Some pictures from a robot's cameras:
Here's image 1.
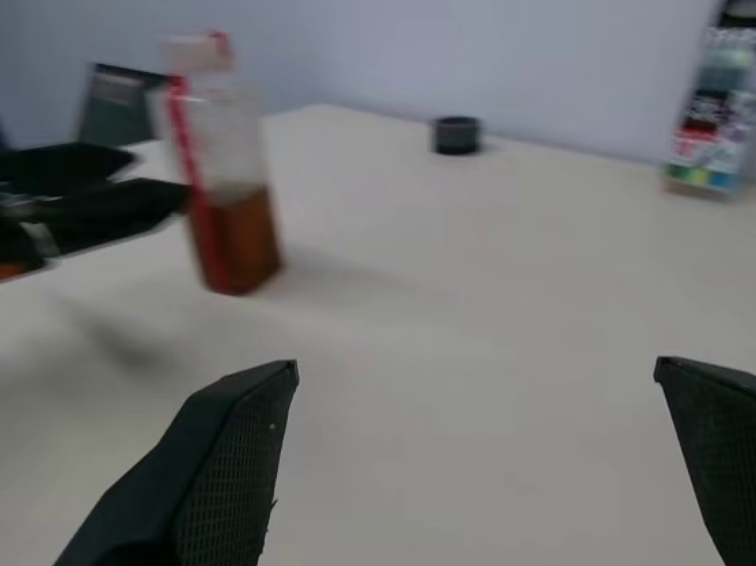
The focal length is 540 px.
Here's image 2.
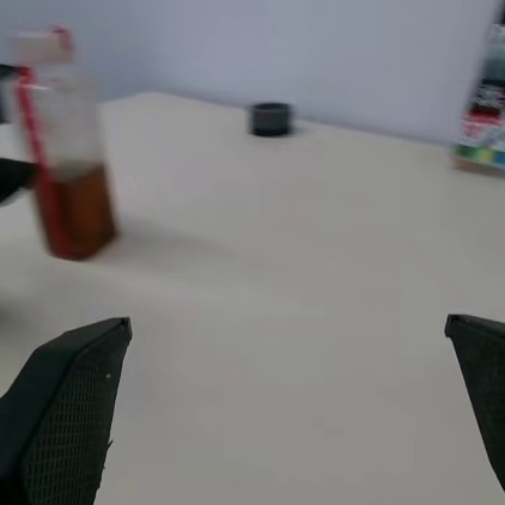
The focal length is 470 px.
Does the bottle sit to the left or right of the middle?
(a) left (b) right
(a) left
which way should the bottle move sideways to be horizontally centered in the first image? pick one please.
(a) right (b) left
(a) right
